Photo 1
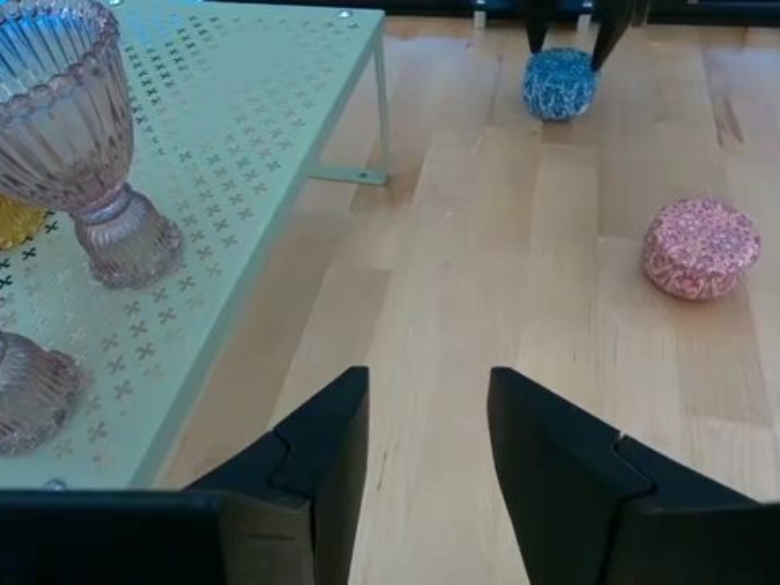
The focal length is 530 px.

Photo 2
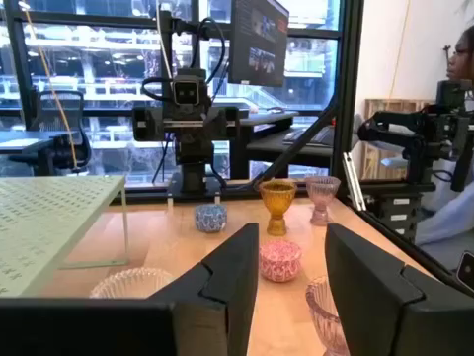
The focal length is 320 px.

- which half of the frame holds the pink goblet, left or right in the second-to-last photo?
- Left
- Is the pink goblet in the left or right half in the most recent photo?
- Right
